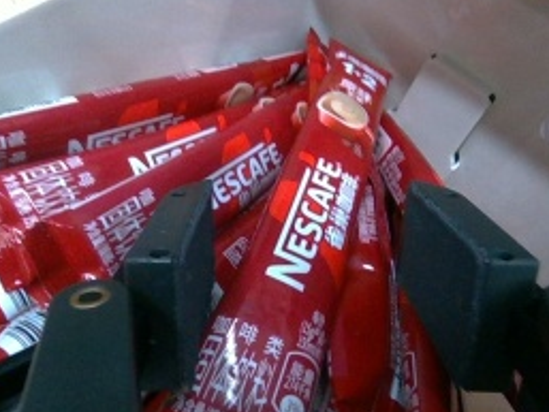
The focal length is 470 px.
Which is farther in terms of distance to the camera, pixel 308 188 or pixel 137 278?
pixel 308 188

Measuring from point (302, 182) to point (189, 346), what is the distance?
4.3cm

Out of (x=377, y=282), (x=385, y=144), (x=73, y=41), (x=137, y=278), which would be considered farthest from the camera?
(x=385, y=144)

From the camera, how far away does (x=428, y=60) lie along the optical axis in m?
0.155

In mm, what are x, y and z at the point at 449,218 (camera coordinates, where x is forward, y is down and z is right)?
(80, 2, 30)

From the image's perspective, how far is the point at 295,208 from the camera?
10.3 cm

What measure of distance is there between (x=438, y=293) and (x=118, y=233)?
0.199 feet

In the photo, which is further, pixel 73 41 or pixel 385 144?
pixel 385 144

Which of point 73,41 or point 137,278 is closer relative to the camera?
point 137,278

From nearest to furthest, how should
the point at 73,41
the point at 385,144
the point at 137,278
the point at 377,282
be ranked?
the point at 137,278 → the point at 377,282 → the point at 73,41 → the point at 385,144

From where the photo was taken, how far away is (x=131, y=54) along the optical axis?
13.0 cm

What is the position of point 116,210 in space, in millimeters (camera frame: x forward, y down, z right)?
(96, 1, -33)

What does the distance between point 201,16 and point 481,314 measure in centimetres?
11.2

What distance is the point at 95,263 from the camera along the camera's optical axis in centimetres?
8.7

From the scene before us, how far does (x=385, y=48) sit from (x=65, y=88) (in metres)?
0.108

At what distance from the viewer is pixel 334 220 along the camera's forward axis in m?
0.103

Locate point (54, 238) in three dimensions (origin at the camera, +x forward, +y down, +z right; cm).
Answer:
(9.3, 0.6, -4.5)

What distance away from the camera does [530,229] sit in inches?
6.52

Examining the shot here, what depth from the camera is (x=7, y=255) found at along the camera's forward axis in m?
0.094

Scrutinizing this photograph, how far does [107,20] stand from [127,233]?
0.060m

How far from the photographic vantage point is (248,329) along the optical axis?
7.9cm

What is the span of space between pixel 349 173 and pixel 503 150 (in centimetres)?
8.2

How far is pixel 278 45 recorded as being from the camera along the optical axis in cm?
17.9
